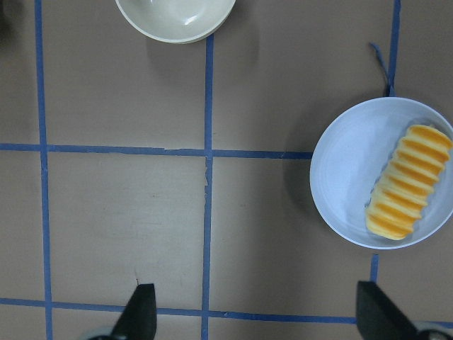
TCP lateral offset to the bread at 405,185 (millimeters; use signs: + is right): 207
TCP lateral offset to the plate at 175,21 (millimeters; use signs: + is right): -85
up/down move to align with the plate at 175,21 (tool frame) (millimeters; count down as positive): -223
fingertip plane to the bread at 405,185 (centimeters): 25.4
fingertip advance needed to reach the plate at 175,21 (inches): 11.9
